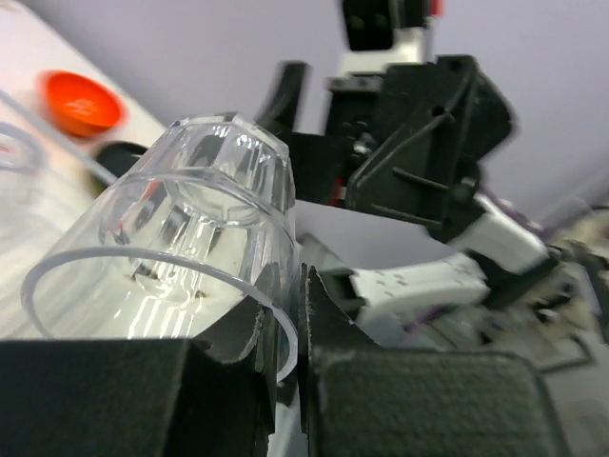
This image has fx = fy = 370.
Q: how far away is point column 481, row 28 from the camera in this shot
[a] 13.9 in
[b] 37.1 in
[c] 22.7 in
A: [c] 22.7 in
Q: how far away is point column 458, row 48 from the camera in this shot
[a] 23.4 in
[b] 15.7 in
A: [a] 23.4 in
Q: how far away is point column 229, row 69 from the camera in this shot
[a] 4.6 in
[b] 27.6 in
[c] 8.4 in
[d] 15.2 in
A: [b] 27.6 in
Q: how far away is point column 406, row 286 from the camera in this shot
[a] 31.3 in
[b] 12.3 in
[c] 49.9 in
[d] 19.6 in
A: [d] 19.6 in
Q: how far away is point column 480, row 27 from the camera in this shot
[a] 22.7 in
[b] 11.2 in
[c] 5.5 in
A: [a] 22.7 in
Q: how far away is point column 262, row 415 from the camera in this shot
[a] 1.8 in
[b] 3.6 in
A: [b] 3.6 in
